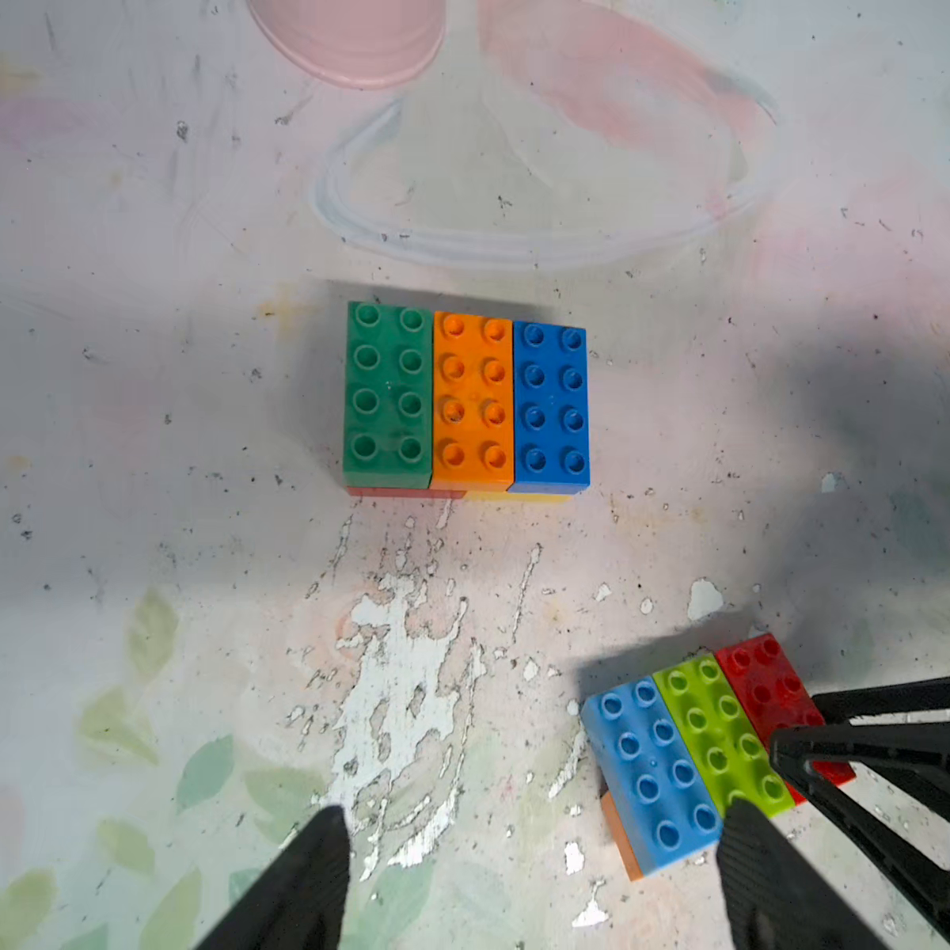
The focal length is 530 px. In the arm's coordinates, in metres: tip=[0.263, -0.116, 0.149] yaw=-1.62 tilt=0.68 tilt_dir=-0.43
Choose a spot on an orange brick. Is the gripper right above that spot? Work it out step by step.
Orange brick: pixel (472, 401)
Where the gripper would land: (442, 686)
Offset right in the image ≈ 0.005 m
Offset up in the image ≈ 0.106 m
Image right, in the arm's axes = (cos(yaw), sin(yaw)) = (cos(-1.62), sin(-1.62)) = (-0.049, -0.999)
Image up, in the arm's axes = (-sin(yaw), cos(yaw)) = (0.999, -0.049)
Move = offset right · image right + offset up · image up = 0.005 · (-0.049, -0.999) + 0.106 · (0.999, -0.049) = (0.106, -0.010) m
Goal = tip + move = (0.263, -0.116) + (0.106, -0.010) = (0.369, -0.126) m
Length of the move = √(0.106² + (-0.010)²) = 0.106 m
Lined up (within 0.02 m)? 0.106 ≥ 0.02, so no
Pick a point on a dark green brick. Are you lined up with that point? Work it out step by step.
Dark green brick: pixel (387, 393)
Where the gripper would land: (442, 686)
Offset right in the image ≈ -0.027 m
Offset up in the image ≈ 0.107 m
Image right, in the arm's axes = (cos(yaw), sin(yaw)) = (cos(-1.62), sin(-1.62)) = (-0.049, -0.999)
Image up, in the arm's axes = (-sin(yaw), cos(yaw)) = (0.999, -0.049)
Move = offset right · image right + offset up · image up = -0.027 · (-0.049, -0.999) + 0.107 · (0.999, -0.049) = (0.108, 0.022) m
Goal = tip + move = (0.263, -0.116) + (0.108, 0.022) = (0.371, -0.094) m
Length of the move = √(0.108² + 0.022²) = 0.110 m
Lined up (within 0.02 m)? 0.110 ≥ 0.02, so no
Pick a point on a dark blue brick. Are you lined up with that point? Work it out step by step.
Dark blue brick: pixel (552, 405)
Where the gripper would land: (442, 686)
Offset right in the image ≈ 0.038 m
Offset up in the image ≈ 0.108 m
Image right, in the arm's axes = (cos(yaw), sin(yaw)) = (cos(-1.62), sin(-1.62)) = (-0.049, -0.999)
Image up, in the arm's axes = (-sin(yaw), cos(yaw)) = (0.999, -0.049)
Move = offset right · image right + offset up · image up = 0.038 · (-0.049, -0.999) + 0.108 · (0.999, -0.049) = (0.106, -0.043) m
Goal = tip + move = (0.263, -0.116) + (0.106, -0.043) = (0.369, -0.159) m
Length of the move = √(0.106² + (-0.043)²) = 0.114 m
Lined up (within 0.02 m)? 0.114 ≥ 0.02, so no
